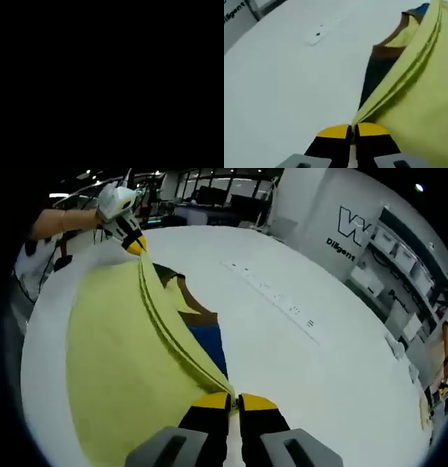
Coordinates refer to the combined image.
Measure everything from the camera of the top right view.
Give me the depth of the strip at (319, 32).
283 mm
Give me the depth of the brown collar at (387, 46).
185 mm
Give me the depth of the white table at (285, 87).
220 mm
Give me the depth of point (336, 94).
178 mm
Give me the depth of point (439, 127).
97 mm
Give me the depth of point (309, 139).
154 mm
